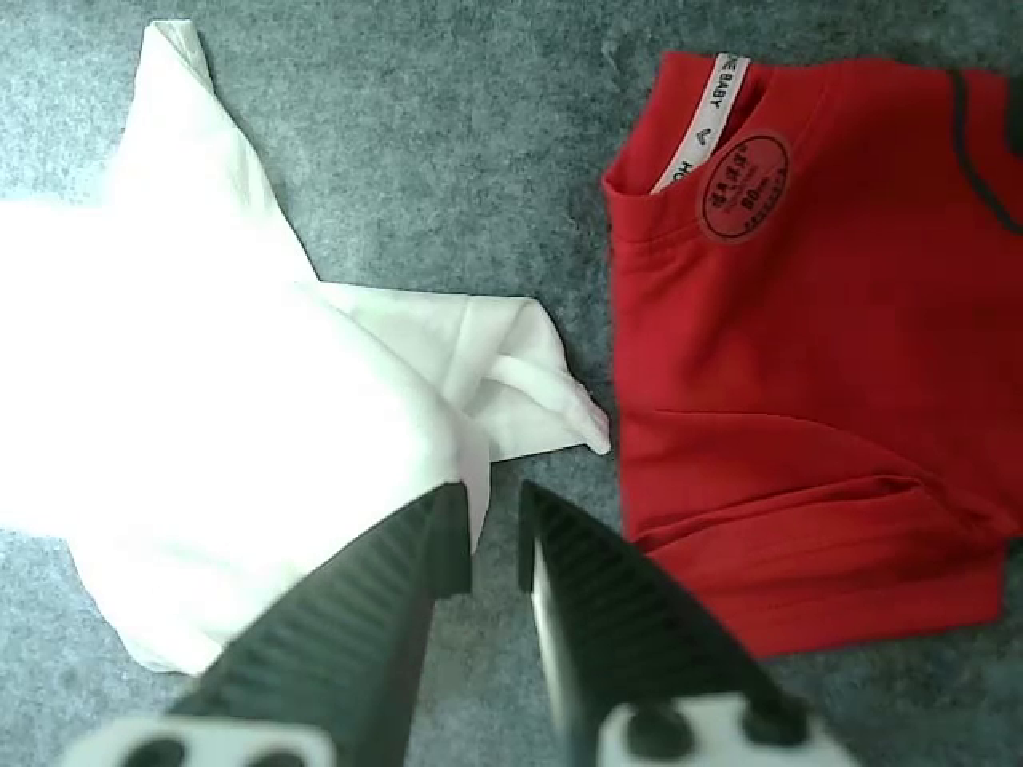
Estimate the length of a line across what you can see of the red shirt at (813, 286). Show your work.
True size ~ 19.3 cm
Endpoints: (813, 67), (813, 647)
Size in the image = 647 - 67 = 580 px
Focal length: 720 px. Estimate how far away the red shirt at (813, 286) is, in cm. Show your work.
Depth = focal length * true size / size in the image = 720 * 19.3 / 580 = 24.0 cm
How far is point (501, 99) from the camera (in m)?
0.26
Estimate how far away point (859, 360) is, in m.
0.24
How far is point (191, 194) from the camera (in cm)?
24.6
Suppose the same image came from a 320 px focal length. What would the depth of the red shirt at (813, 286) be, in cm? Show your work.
Depth = focal length * true size / size in the image = 320 * 19.3 / 580 = 10.6 cm
